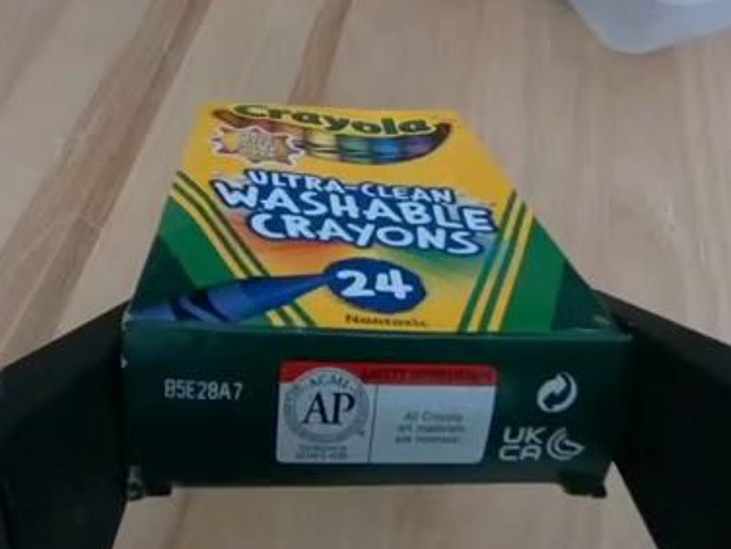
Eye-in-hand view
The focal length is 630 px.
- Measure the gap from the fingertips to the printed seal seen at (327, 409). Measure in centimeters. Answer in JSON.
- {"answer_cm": 2.7}
